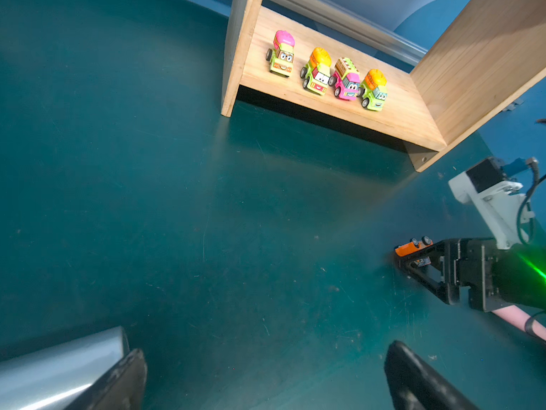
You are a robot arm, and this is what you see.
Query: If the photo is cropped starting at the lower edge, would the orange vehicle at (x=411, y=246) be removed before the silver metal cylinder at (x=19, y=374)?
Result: no
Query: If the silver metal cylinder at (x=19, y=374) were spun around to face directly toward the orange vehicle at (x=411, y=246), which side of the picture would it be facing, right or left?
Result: right
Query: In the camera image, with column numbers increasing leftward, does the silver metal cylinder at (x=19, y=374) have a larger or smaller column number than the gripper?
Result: larger
